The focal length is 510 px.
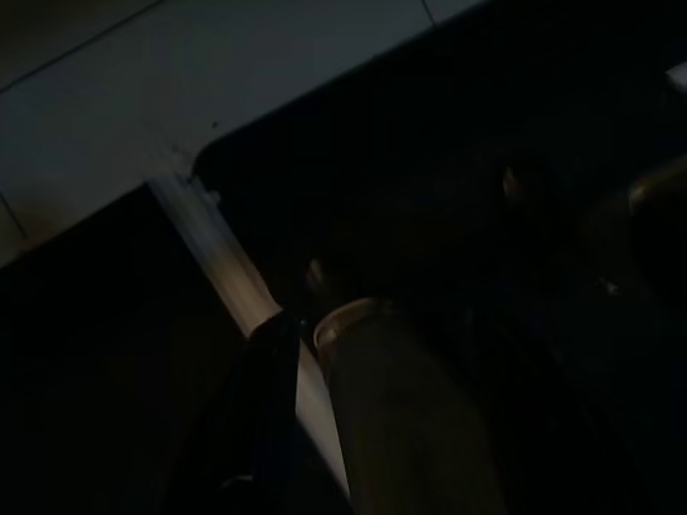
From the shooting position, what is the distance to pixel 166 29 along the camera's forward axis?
1.841 feet

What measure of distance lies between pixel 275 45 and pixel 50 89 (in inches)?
10.01

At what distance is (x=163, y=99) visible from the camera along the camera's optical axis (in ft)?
1.863

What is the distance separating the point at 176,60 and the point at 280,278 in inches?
10.66

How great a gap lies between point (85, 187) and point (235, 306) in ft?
0.694

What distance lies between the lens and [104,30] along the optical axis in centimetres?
55.6

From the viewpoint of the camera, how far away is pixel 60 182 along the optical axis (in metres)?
0.560

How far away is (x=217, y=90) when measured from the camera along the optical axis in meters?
0.572

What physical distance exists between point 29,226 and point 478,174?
509 mm

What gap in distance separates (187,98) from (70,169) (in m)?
0.152

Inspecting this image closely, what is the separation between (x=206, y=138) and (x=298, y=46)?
0.149m

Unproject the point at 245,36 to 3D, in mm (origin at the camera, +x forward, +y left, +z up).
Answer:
(572, 111, 249)

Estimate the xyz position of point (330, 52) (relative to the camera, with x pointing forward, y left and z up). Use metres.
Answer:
(0.587, 0.015, 0.237)

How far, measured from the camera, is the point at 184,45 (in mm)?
565

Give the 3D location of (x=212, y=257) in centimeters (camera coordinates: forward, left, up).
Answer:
(57.8, 14.8, 0.0)

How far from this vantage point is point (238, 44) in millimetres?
572

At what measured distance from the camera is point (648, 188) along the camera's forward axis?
0.999ft

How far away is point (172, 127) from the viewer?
0.568 metres
